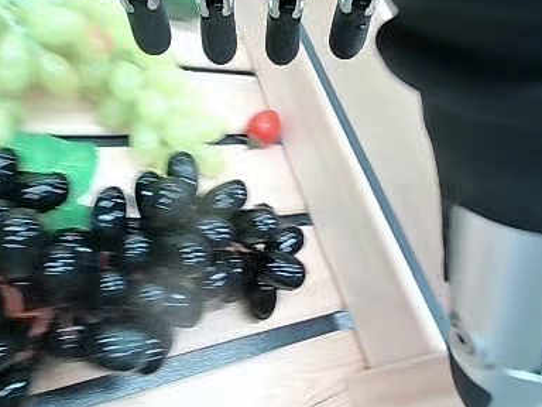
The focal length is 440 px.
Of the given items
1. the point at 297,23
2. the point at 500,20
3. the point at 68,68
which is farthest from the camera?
the point at 68,68

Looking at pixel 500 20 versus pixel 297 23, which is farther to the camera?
pixel 297 23

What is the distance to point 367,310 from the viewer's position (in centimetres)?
27.9

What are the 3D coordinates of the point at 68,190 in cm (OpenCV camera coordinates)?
(-9.8, -0.7, 21.4)

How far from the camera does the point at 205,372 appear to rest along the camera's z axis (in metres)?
0.241

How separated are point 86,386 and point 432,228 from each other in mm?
200

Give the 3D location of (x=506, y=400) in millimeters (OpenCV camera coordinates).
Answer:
(45, 38, 87)

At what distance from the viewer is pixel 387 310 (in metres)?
0.264

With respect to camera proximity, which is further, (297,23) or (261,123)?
(261,123)

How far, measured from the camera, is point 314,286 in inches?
11.64

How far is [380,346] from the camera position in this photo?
270 mm

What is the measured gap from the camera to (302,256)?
0.304 m

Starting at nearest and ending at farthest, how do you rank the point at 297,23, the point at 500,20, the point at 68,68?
the point at 500,20, the point at 297,23, the point at 68,68

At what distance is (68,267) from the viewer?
0.183 meters

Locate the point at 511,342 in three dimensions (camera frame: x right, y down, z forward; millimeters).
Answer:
(42, 24, 78)

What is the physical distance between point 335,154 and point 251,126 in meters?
0.075

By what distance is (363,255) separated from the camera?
0.916ft

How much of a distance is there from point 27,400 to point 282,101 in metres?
0.247

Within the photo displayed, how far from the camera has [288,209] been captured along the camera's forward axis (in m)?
0.323

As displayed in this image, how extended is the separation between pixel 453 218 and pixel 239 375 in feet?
0.661

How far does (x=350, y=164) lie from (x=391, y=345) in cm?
11.1

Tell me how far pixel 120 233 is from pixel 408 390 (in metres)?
0.167

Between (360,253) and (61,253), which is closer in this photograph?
(61,253)
